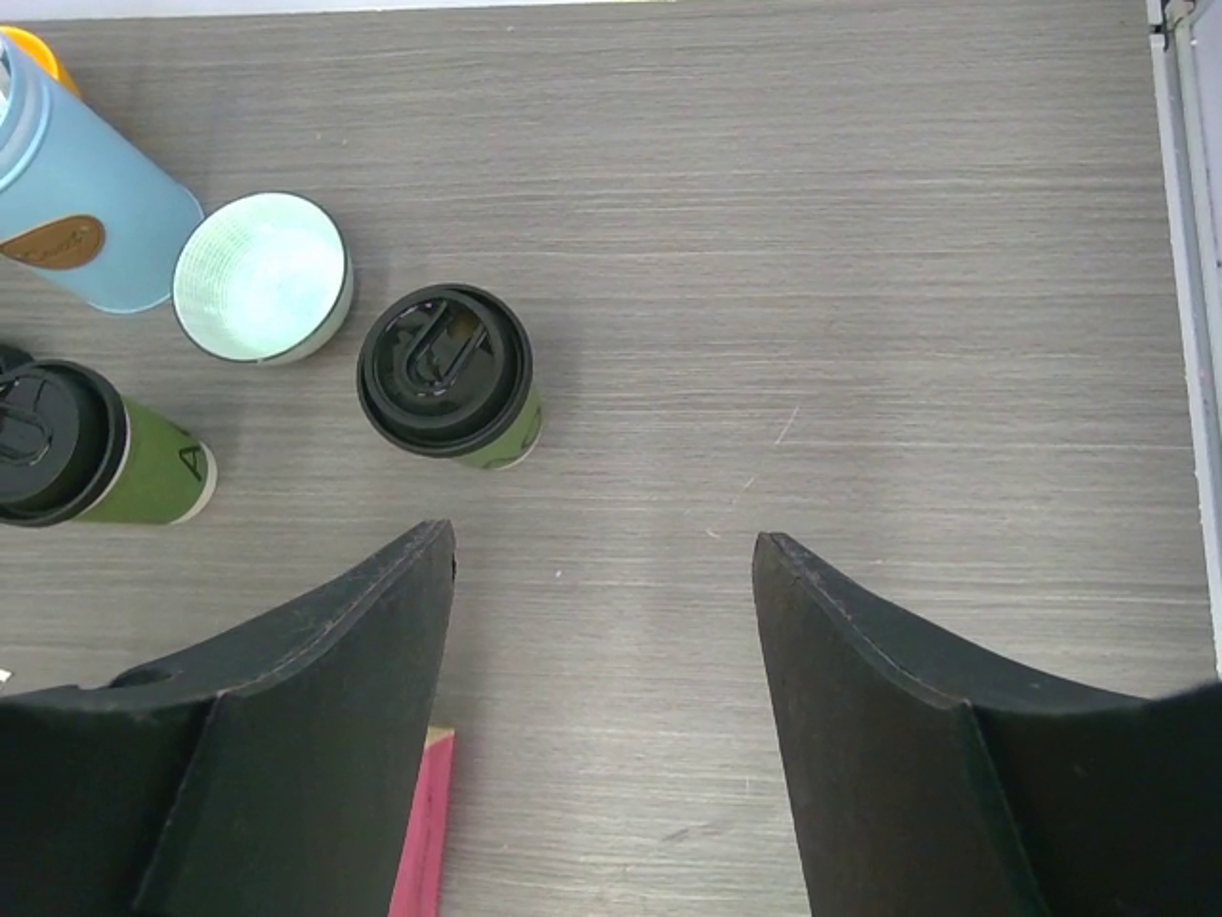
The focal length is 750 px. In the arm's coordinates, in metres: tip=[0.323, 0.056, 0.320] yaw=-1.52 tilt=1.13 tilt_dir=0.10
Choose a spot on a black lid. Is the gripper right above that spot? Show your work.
Black lid: at (443, 381)
Going straight down, the gripper lands at: (663, 619)
Gap right in the picture ≈ -0.100 m
Gap up in the picture ≈ 0.106 m
Picture right, in the arm's axes = (cos(yaw), sin(yaw)) = (cos(-1.52), sin(-1.52)) = (0.051, -0.999)
Picture up, in the arm's axes = (-sin(yaw), cos(yaw)) = (0.999, 0.051)
Move = gap right × picture right + gap up × picture up = -0.100 × (0.051, -0.999) + 0.106 × (0.999, 0.051) = (0.101, 0.105) m
Target = tip + move = (0.323, 0.056) + (0.101, 0.105) = (0.424, 0.161) m
Length of the move = √(0.101² + 0.105²) = 0.146 m
Lined up (within 0.02 m)? 0.146 ≥ 0.02, so no
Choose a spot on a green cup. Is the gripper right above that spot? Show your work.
Green cup: at (86, 453)
Going straight down, the gripper lands at: (663, 619)
Gap right in the picture ≈ -0.286 m
Gap up in the picture ≈ 0.076 m
Picture right, in the arm's axes = (cos(yaw), sin(yaw)) = (cos(-1.52), sin(-1.52)) = (0.051, -0.999)
Picture up, in the arm's axes = (-sin(yaw), cos(yaw)) = (0.999, 0.051)
Move = gap right × picture right + gap up × picture up = -0.286 × (0.051, -0.999) + 0.076 × (0.999, 0.051) = (0.061, 0.290) m
Target = tip + move = (0.323, 0.056) + (0.061, 0.290) = (0.384, 0.346) m
Length of the move = √(0.061² + 0.290²) = 0.296 m
Lined up (within 0.02 m)? 0.296 ≥ 0.02, so no
